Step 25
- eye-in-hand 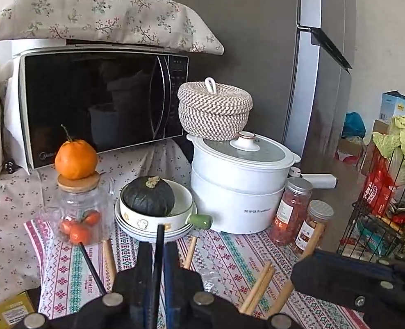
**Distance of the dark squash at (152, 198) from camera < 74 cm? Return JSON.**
{"result": true}

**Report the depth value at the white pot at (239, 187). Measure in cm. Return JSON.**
{"result_cm": 48.7}

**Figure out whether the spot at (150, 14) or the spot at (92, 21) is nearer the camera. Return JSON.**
{"result": "spot at (92, 21)"}

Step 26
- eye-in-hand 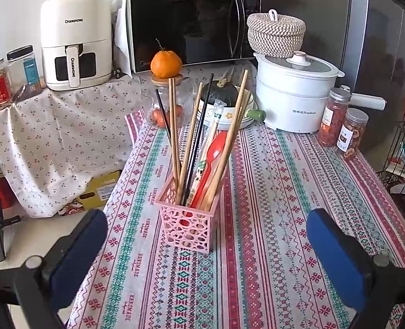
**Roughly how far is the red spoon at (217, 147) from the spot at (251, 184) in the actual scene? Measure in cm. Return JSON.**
{"result_cm": 20.1}

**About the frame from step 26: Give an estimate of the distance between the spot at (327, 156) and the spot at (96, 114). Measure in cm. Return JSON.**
{"result_cm": 67.7}

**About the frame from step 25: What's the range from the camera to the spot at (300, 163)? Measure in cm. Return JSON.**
{"result_cm": 73.3}

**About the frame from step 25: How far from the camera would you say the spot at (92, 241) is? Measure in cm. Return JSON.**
{"result_cm": 44.6}

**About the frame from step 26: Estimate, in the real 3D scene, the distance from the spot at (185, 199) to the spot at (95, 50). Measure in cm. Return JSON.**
{"result_cm": 54.4}

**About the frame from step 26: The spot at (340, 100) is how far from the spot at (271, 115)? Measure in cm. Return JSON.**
{"result_cm": 18.7}

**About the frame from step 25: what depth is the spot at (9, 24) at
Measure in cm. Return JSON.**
{"result_cm": 26.9}

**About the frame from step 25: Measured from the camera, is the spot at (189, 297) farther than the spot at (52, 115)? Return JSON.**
{"result": false}

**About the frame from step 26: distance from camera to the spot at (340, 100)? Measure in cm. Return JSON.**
{"result_cm": 47.9}

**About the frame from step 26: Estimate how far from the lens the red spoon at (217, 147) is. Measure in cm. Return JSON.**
{"result_cm": 28.5}

